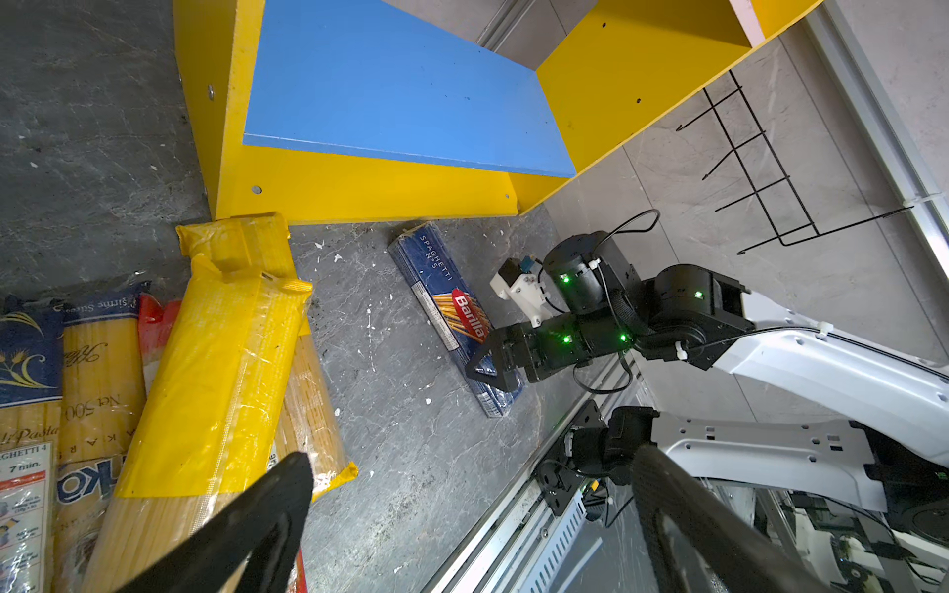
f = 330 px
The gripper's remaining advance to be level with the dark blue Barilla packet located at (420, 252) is 351 millimeters.
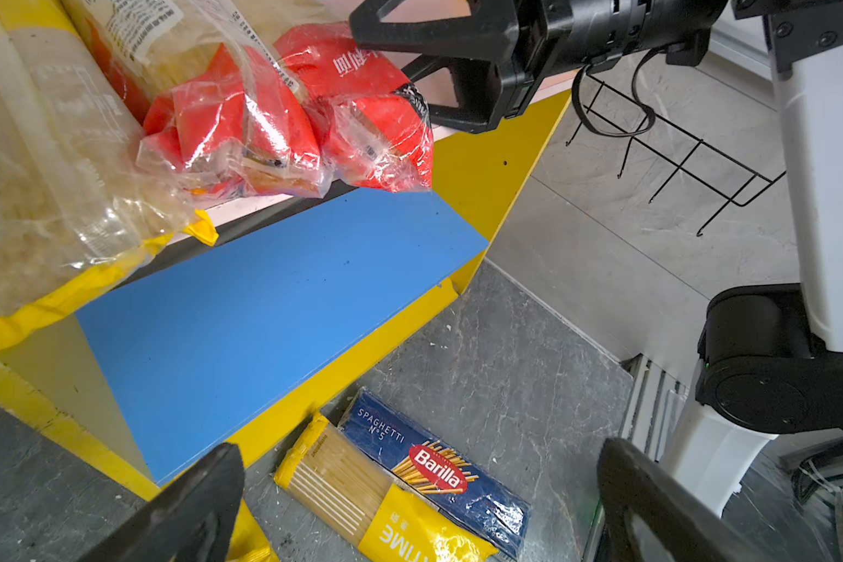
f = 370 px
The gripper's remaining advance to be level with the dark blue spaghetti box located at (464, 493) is 226 millimeters.
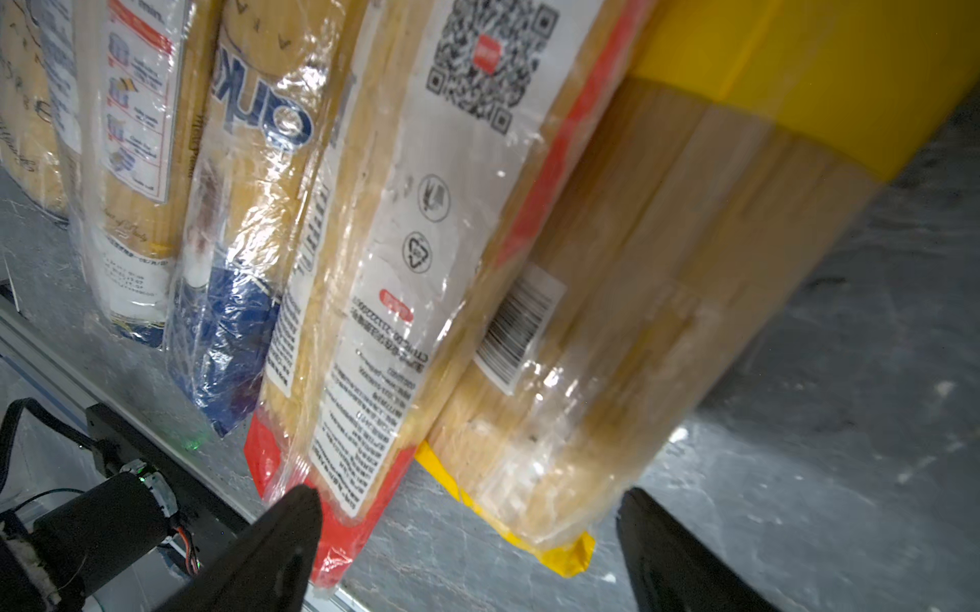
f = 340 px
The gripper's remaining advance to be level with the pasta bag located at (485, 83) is 25 millimeters.
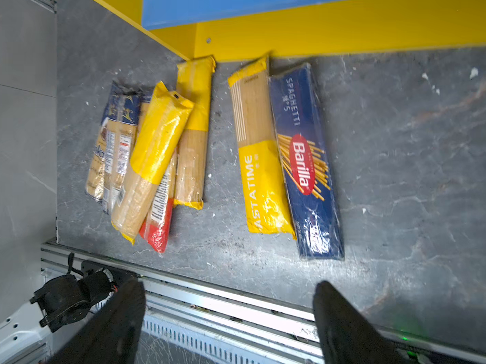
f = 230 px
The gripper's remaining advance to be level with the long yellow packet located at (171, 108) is 334 millimeters.
